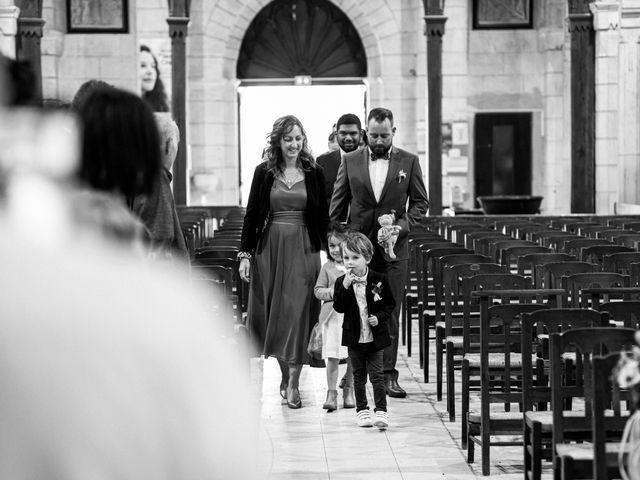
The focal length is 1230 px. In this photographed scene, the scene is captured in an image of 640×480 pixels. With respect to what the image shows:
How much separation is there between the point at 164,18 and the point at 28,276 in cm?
2397

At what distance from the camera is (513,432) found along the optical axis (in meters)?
6.38

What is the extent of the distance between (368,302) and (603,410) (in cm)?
317

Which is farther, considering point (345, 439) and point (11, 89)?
point (345, 439)

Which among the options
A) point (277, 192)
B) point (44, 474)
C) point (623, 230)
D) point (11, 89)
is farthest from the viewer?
point (623, 230)

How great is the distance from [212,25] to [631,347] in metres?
20.9

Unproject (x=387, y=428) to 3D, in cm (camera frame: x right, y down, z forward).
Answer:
(42, 118, 769)

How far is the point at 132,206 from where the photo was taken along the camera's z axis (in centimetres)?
548

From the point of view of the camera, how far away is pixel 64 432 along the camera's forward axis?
112cm

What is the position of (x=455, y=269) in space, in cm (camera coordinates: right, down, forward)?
(93, 20, 845)

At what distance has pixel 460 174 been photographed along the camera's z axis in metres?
24.3

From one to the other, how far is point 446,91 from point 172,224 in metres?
19.3

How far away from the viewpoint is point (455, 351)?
811 centimetres

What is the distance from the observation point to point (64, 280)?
116cm

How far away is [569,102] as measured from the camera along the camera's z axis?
24.8 m

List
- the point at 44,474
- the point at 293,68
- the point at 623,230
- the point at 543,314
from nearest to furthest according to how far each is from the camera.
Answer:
the point at 44,474, the point at 543,314, the point at 623,230, the point at 293,68

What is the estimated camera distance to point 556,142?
25.3 meters

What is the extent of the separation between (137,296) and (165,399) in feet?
0.35

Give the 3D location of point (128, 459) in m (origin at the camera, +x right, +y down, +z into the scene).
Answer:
(-0.18, 0.20, 1.13)

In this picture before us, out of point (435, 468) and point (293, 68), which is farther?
point (293, 68)

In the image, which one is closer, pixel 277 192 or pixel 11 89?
pixel 11 89

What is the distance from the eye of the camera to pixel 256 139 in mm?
26797

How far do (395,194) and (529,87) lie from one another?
56.7ft
